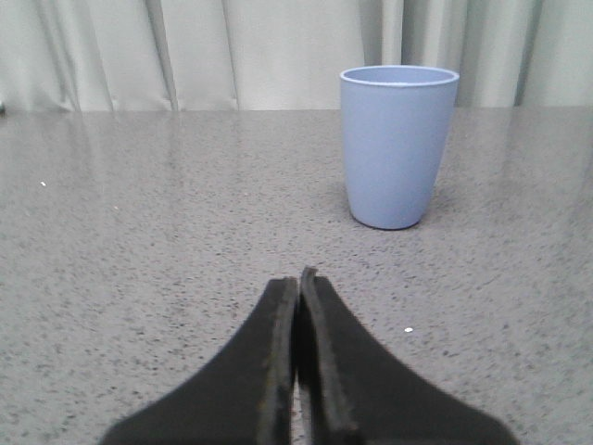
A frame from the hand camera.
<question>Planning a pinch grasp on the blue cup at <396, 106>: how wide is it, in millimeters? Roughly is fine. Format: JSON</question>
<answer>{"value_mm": 66}</answer>
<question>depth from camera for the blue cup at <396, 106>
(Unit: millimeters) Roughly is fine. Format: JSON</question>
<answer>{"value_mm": 274}</answer>
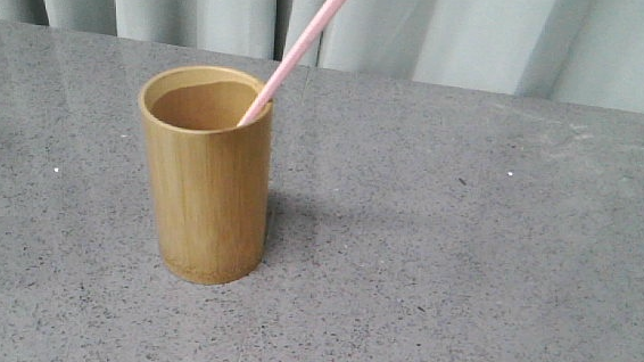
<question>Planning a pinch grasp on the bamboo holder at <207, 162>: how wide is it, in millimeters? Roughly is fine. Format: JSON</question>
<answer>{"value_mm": 76}</answer>
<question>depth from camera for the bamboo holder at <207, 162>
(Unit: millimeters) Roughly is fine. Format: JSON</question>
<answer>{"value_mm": 330}</answer>
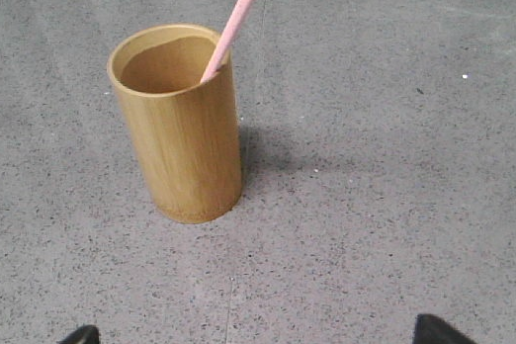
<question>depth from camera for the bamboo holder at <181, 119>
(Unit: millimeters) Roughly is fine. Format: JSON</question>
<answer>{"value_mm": 312}</answer>
